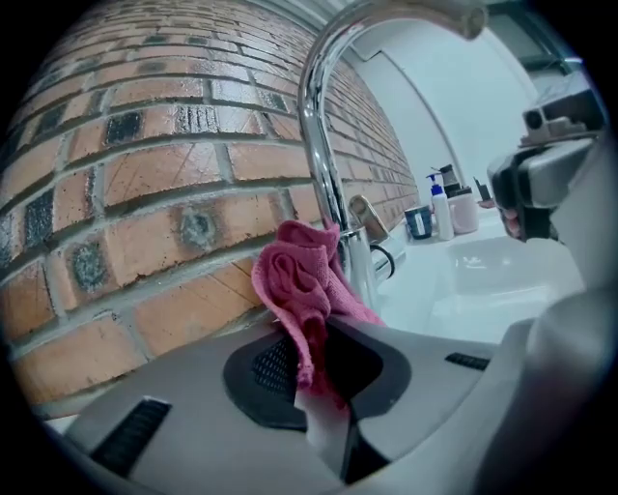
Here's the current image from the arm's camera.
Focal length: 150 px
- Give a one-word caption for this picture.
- Sink
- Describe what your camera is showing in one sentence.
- A gripper holds a crumpled pink cloth near a curved chrome faucet and a white sink, with a brick wall on the left and some bottles and containers in the background.
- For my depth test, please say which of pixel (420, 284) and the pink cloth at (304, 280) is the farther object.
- Pixel (420, 284)
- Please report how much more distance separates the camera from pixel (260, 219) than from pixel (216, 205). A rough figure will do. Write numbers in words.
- Three centimetres
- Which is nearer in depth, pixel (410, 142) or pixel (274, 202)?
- Pixel (274, 202)
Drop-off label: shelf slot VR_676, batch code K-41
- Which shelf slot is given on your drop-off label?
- Slot VR_676
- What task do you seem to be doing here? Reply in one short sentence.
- I seem to be handling a pink cloth by a sink.
